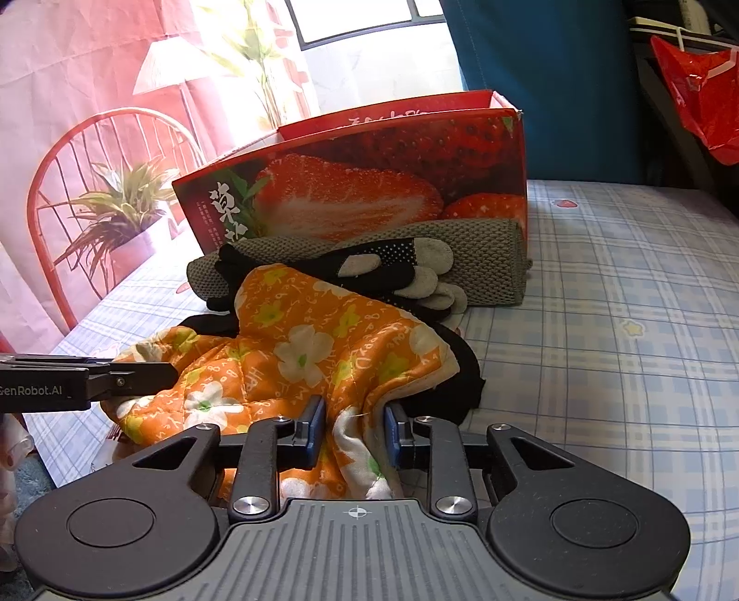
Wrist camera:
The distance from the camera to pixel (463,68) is 38.0 cm.
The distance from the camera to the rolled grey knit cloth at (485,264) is 20.4 cm.
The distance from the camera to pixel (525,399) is 16.8 cm.
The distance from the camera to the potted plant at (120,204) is 49.8 cm.
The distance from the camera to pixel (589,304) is 20.2 cm.
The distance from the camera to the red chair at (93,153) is 41.9 cm.
